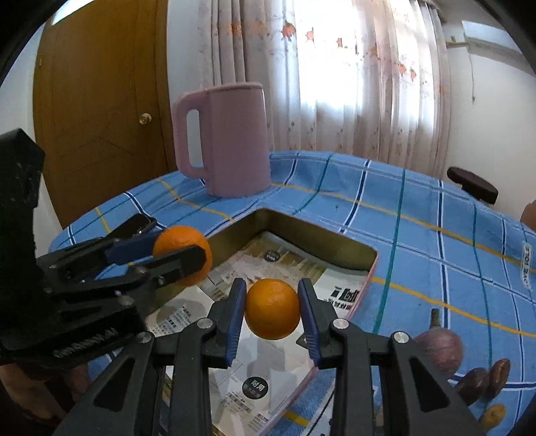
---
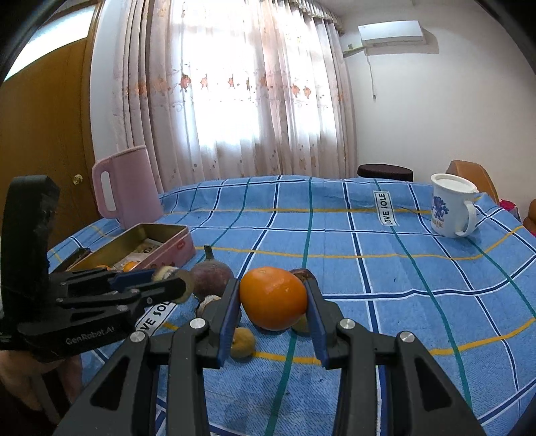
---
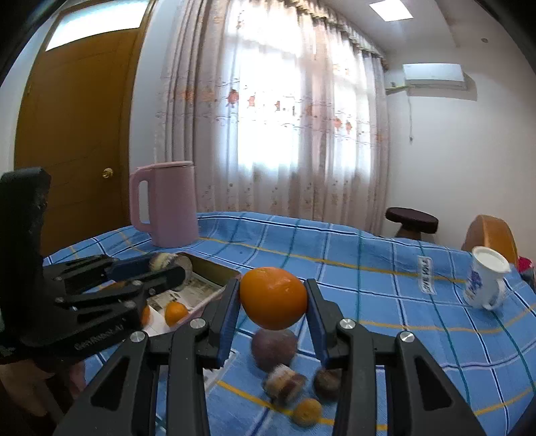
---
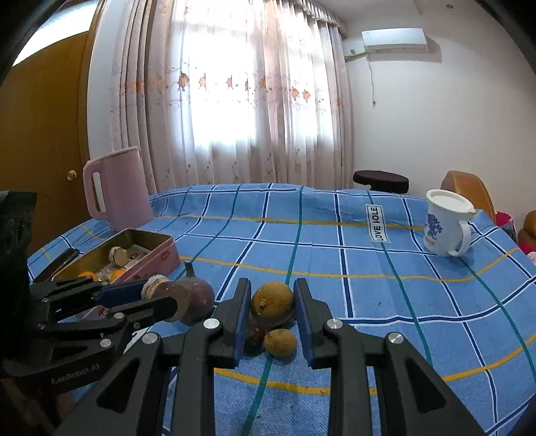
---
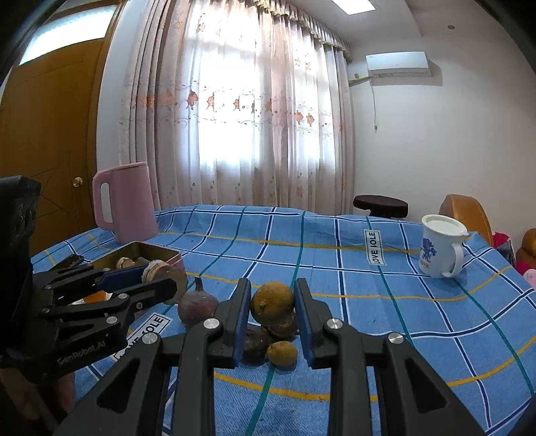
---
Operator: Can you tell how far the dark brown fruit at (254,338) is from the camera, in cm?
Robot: 18.1 centimetres
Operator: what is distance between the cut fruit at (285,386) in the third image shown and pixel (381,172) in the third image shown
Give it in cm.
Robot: 246.8 centimetres
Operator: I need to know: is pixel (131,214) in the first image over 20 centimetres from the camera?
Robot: Yes
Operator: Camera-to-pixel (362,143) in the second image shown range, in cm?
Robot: 221.0 centimetres
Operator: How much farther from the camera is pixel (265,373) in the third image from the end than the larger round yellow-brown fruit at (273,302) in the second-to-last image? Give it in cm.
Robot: 7.7 centimetres
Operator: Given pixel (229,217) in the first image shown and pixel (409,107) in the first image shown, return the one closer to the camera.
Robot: Pixel (229,217) in the first image shown
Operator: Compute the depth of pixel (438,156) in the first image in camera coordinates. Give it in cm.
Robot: 151.5 centimetres
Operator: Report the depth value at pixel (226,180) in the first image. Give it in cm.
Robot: 36.8 centimetres
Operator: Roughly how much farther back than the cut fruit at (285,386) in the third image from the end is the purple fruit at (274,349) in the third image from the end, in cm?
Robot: 3.3 centimetres
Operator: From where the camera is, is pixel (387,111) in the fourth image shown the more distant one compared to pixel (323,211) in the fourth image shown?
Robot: Yes
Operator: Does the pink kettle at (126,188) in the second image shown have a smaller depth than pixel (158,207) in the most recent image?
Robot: Yes
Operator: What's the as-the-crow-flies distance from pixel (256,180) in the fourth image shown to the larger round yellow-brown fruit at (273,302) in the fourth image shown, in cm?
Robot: 148.7 centimetres
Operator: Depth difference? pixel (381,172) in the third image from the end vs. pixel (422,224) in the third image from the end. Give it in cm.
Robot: 50.6 centimetres
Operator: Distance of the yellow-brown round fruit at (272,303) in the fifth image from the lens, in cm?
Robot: 10.6 centimetres
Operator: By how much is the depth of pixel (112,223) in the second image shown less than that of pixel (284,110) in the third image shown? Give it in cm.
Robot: 77.4 centimetres
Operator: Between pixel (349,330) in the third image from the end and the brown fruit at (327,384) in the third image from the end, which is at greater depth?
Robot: The brown fruit at (327,384) in the third image from the end
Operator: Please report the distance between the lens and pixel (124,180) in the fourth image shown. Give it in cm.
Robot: 42.5 centimetres
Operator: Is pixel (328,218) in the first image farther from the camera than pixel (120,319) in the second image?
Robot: Yes
